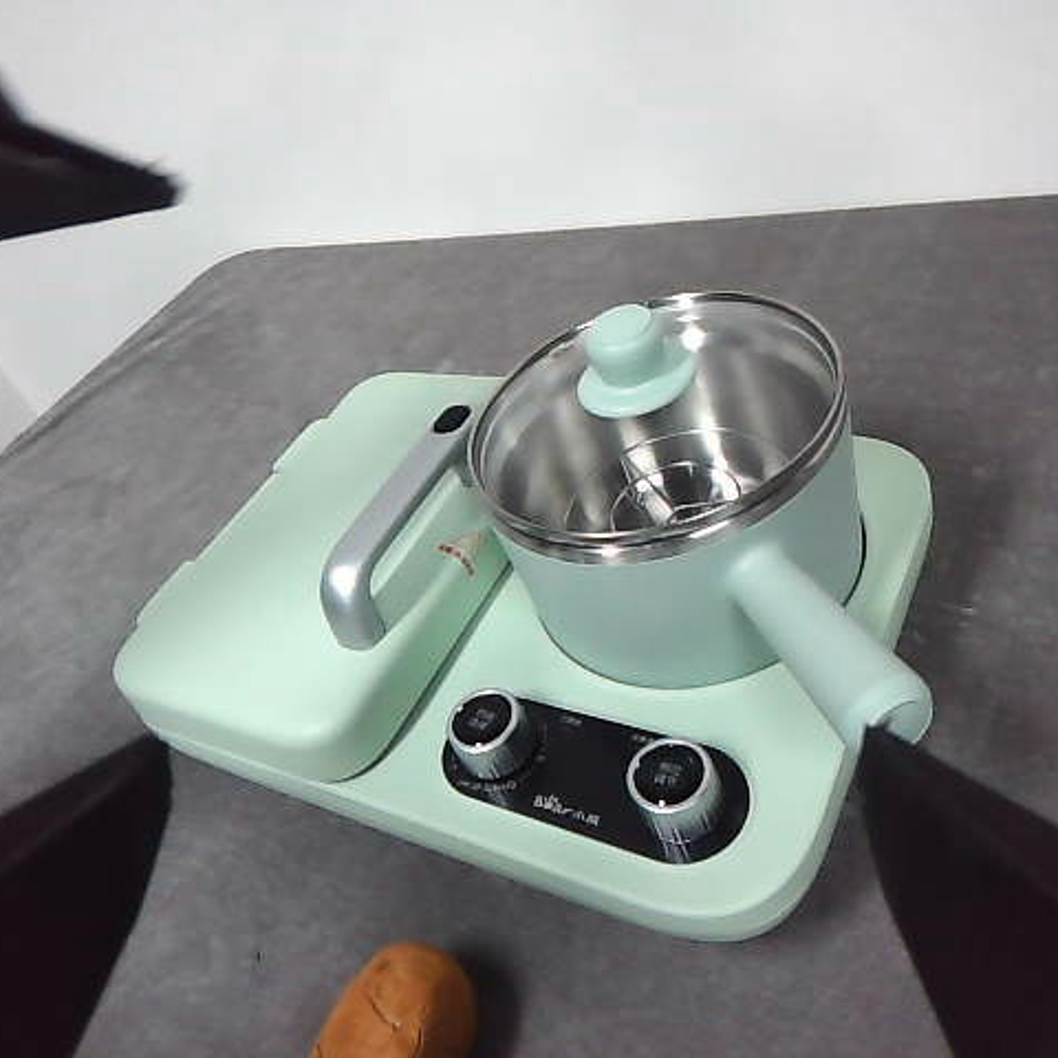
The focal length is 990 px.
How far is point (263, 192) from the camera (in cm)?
100.8
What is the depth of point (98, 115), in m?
1.03
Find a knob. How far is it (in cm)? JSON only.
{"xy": [675, 787], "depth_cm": 36.4}
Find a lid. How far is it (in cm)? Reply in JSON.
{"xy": [675, 417], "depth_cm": 41.5}
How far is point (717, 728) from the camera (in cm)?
39.6
